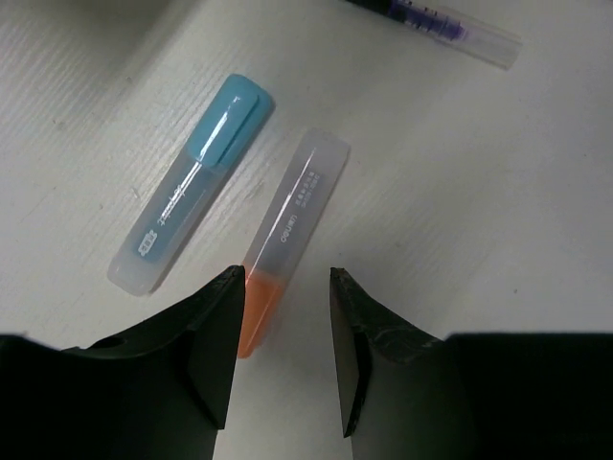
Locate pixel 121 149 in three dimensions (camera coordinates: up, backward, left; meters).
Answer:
(0.042, -0.187, 0.089)

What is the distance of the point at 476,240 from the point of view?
19.6cm

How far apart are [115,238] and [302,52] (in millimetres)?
133

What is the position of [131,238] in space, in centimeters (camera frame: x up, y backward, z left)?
(-0.2, -18.1, 8.1)

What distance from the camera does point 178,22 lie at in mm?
181

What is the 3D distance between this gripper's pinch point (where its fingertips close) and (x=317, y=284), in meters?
0.050

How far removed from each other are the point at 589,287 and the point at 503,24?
14.4 cm

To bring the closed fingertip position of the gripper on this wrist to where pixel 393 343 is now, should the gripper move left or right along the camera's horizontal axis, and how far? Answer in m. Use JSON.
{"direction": "right", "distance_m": 0.024}

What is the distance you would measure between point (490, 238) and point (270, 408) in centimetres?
14.9

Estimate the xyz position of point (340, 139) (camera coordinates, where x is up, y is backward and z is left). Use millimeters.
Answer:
(47, -188, -21)

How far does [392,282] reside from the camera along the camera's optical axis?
19.7 centimetres

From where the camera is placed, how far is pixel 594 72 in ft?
0.617

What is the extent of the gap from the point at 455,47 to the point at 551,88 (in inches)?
2.12

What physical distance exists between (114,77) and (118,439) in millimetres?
179

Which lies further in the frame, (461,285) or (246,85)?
(461,285)

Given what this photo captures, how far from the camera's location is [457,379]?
0.035 m

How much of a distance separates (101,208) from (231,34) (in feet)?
0.355

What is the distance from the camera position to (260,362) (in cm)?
20.1

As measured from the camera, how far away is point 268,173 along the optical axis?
191mm

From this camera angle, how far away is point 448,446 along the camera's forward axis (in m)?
0.038

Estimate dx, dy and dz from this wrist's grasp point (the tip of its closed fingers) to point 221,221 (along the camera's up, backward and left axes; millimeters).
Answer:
(23, -43, 34)

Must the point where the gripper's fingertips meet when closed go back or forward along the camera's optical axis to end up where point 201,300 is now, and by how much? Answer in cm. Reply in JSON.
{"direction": "back", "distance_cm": 4.5}

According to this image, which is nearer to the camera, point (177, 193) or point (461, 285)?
point (177, 193)

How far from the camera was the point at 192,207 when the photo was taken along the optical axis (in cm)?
18.1
